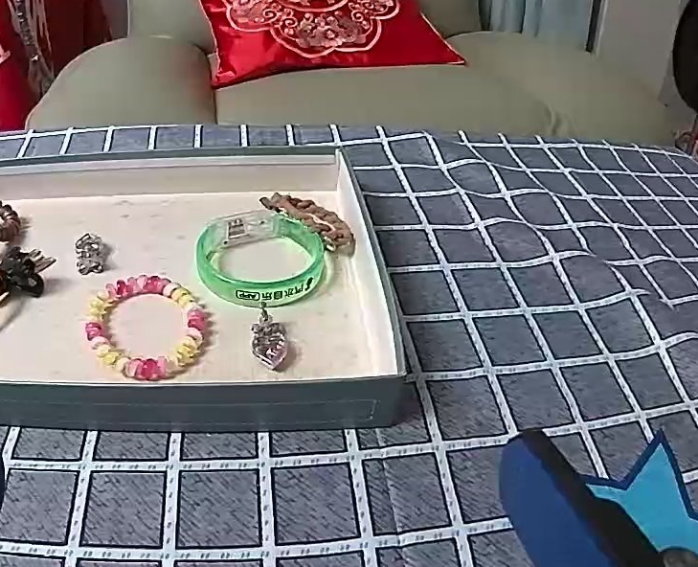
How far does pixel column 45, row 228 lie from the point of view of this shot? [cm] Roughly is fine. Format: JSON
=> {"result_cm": 36}
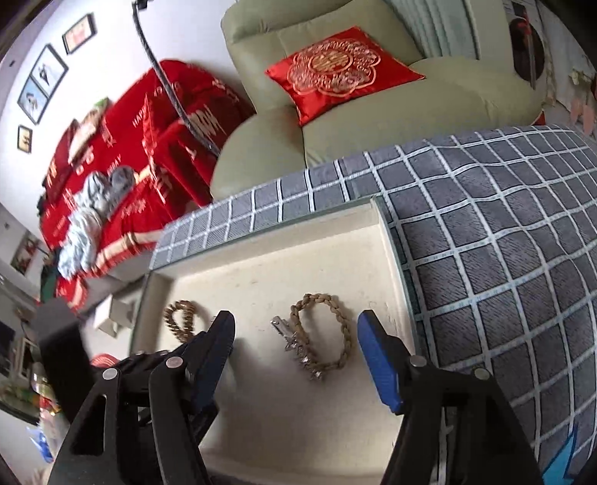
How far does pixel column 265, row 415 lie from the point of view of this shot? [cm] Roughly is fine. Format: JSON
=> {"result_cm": 15}
